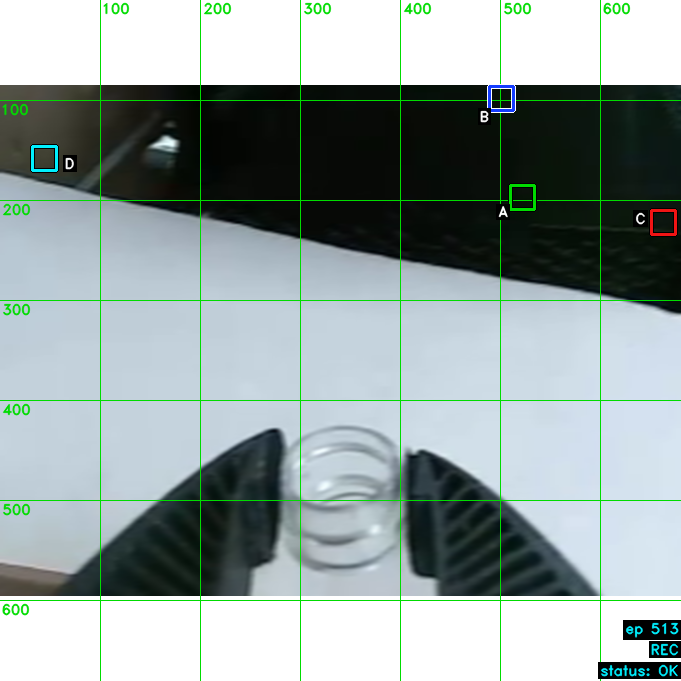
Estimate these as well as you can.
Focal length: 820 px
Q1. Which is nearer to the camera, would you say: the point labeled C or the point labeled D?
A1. the point labeled C

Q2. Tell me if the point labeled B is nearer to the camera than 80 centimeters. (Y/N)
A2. Y

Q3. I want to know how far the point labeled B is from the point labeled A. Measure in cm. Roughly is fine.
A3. ~7 centimeters

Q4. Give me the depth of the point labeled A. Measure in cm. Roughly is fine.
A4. ~50 centimeters

